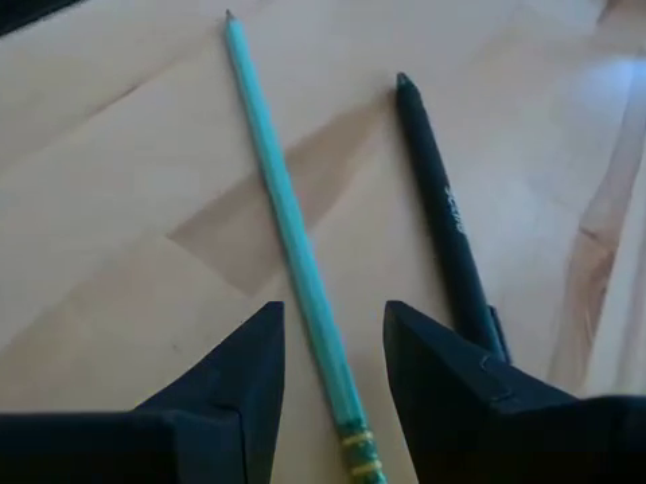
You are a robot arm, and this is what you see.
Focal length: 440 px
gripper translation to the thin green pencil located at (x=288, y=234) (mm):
left by 12 / up by 14 / forward by 22
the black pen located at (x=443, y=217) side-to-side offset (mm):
right by 36
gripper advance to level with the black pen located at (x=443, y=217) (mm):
35
